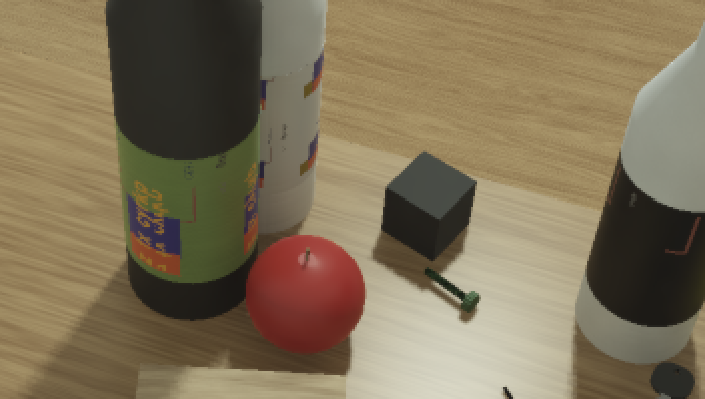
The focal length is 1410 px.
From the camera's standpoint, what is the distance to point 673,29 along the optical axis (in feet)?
8.118

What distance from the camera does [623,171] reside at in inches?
32.95

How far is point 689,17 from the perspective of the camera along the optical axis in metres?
2.498

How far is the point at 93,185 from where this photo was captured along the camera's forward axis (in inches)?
39.41

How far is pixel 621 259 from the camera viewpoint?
2.857 feet

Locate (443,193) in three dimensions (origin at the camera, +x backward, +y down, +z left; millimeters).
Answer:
(-957, -4, -61)

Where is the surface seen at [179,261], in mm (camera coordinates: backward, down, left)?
(-882, 39, 109)

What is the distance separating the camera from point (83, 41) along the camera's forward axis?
2.369 metres

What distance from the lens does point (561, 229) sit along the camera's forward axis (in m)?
1.002

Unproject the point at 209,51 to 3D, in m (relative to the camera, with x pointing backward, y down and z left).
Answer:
(-0.756, -0.080, 0.077)

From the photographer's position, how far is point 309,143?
93.7cm

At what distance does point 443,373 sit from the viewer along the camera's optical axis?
0.915 meters
